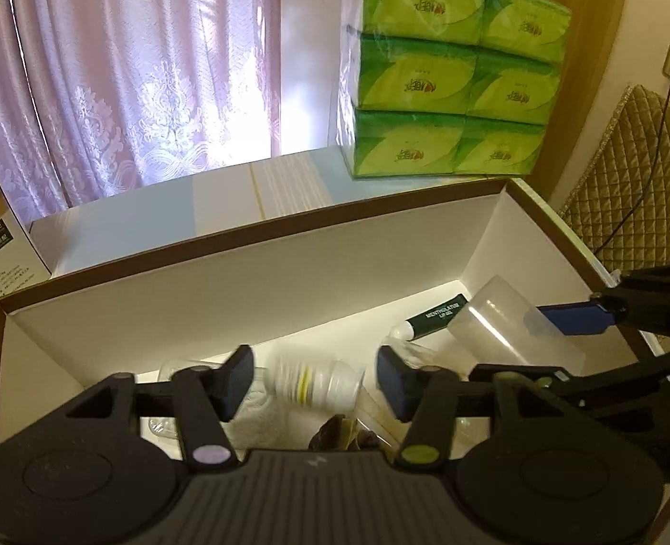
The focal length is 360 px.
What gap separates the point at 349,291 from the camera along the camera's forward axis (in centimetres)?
25.1

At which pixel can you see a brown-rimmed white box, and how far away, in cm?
(272,238), 18.6 cm

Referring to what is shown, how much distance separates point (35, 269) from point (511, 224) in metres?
0.420

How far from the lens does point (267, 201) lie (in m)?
0.377

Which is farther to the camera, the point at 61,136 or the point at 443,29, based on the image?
the point at 61,136

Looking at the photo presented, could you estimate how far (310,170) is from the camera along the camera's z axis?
409 millimetres

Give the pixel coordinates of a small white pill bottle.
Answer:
[320, 384]

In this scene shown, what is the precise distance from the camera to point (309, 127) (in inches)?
48.88

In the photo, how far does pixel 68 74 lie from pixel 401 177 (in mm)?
1060

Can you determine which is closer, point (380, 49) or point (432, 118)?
point (380, 49)

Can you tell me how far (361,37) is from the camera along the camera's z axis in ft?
0.915

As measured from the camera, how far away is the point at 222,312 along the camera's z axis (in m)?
0.211

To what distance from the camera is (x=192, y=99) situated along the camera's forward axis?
1021mm

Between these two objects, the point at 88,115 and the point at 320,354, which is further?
the point at 88,115

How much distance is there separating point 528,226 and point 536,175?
671mm

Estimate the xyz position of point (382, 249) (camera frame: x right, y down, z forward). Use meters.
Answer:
(0.031, -0.015, 0.231)

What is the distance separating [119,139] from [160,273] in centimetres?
113.7

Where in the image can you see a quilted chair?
(630,190)

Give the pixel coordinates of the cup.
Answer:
[496, 324]

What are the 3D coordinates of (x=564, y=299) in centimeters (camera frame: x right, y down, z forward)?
(15.5, 1.9, 20.4)

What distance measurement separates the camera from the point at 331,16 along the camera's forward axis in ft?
3.069
